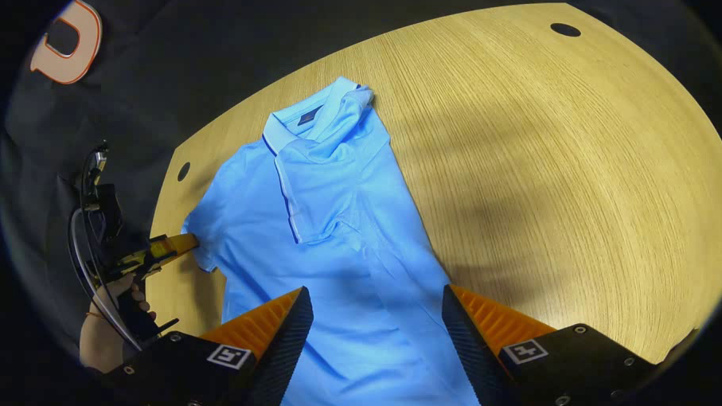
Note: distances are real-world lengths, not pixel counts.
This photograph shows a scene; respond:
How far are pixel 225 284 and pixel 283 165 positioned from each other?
206 mm

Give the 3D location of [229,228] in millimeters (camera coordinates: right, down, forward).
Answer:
(-191, 46, 334)

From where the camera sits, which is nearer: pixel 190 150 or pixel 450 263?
pixel 450 263

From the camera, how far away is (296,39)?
0.382 m

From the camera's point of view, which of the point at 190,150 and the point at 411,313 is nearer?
the point at 411,313

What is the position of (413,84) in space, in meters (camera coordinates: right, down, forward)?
(0.071, -0.182, 0.307)

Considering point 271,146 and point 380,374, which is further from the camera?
point 271,146

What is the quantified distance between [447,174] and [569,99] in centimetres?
18.9

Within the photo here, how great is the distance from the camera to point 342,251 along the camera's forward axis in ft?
0.787

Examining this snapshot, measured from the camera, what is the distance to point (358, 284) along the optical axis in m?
0.219

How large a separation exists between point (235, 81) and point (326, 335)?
0.542 metres

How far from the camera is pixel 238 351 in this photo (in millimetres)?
72

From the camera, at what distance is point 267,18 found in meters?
0.311

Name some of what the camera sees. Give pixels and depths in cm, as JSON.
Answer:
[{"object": "wood-grain desk", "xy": [575, 154], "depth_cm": 17.6}]

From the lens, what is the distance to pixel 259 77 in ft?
1.498

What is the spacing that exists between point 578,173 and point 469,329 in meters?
0.193

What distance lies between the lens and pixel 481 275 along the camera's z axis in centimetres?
18.3

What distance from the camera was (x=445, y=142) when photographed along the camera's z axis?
0.248 m
